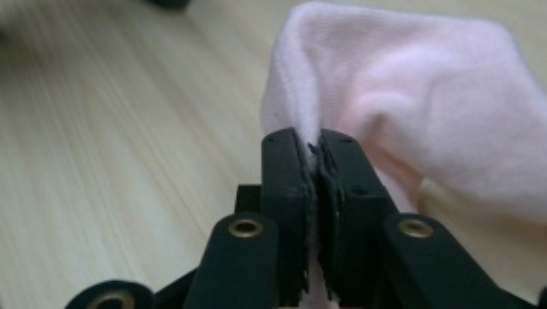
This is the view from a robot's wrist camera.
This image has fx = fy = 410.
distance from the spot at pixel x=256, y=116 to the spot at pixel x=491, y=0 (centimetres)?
12.4 cm
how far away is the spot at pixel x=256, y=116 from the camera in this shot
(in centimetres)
17.6 cm
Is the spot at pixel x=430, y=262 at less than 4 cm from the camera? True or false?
false
